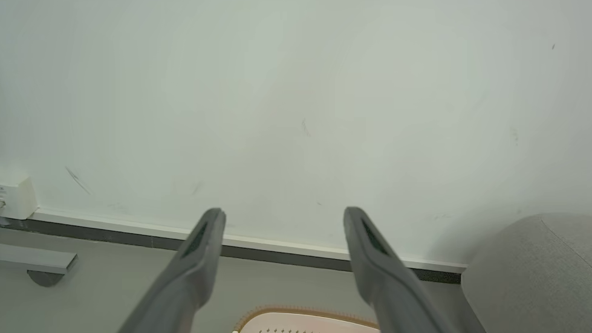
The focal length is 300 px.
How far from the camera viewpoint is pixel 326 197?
0.68 metres

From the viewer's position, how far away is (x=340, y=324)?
0.48 metres

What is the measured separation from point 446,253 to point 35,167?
101.2cm

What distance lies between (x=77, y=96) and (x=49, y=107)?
6.8 centimetres

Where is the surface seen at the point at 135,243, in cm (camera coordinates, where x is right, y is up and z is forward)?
(-40.0, -19.1, 69.8)

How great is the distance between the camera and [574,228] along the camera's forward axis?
1.715 feet

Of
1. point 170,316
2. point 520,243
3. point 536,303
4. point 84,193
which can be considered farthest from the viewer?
point 84,193

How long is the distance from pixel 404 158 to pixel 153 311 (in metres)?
0.64

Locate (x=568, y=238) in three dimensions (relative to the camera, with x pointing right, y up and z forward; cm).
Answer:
(46.9, -12.3, 50.7)

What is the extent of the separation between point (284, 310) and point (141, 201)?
1.368 ft

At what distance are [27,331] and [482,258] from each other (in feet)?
2.98

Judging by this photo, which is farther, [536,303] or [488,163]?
[488,163]

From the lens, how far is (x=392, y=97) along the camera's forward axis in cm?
58.3

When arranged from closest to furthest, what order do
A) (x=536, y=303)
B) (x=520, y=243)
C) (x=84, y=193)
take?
(x=536, y=303) < (x=520, y=243) < (x=84, y=193)

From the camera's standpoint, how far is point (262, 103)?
0.57 m

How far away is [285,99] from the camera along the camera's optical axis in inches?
22.51

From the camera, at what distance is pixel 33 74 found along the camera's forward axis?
51.9cm

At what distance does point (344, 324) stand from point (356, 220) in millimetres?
467

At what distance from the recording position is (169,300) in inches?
2.63

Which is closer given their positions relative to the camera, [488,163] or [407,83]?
[407,83]

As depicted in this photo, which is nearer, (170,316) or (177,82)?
(170,316)

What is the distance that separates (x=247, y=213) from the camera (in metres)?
0.69

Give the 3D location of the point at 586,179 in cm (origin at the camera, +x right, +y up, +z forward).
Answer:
(67.2, -3.1, 69.3)
